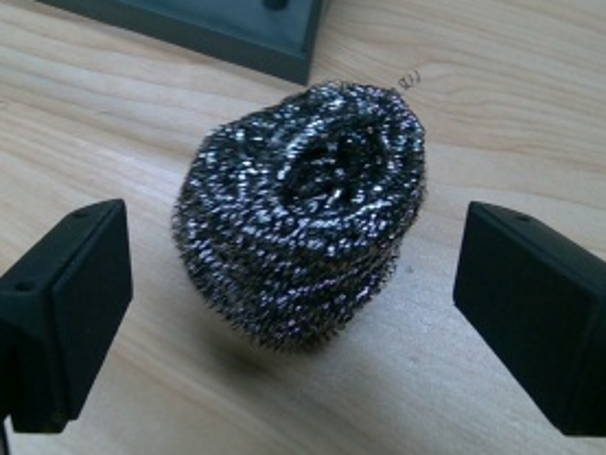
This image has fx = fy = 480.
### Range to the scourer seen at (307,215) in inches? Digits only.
3.9

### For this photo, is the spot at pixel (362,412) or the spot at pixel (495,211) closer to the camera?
spot at pixel (495,211)

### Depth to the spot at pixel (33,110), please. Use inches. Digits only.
6.3

